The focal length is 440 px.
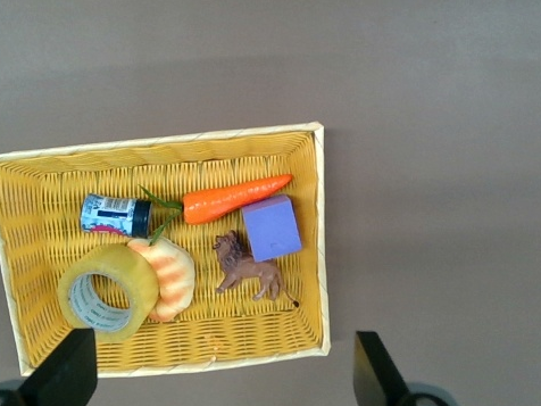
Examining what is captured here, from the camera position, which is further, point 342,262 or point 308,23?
point 342,262

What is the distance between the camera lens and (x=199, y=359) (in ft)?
1.842

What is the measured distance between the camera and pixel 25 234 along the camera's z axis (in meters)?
0.537

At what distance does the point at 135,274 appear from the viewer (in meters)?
0.524

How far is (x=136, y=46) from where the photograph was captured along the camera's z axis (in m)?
0.527

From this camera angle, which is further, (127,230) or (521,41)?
(521,41)

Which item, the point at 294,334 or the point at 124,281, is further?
the point at 294,334

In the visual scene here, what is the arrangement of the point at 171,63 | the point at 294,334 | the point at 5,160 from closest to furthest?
the point at 5,160 < the point at 171,63 < the point at 294,334

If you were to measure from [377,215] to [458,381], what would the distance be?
28.4cm

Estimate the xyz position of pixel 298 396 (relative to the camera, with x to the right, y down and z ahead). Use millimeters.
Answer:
(39, 277, 646)

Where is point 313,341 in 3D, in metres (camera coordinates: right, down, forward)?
(0.054, 0.176, 0.569)

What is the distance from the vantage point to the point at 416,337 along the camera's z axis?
640 millimetres

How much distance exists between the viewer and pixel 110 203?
20.64 inches

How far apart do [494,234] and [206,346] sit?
1.380 feet

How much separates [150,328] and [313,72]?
40.1cm

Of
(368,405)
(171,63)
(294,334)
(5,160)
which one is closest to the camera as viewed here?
(368,405)

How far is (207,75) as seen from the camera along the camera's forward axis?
0.541 meters

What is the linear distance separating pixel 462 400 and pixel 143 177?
561mm

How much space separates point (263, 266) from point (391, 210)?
0.619 ft

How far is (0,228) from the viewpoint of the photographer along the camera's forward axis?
50.1cm

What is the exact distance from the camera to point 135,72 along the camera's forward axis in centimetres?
53.4

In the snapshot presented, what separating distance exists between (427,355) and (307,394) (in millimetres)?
182

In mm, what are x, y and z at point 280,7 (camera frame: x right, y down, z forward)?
(12, -241, 531)
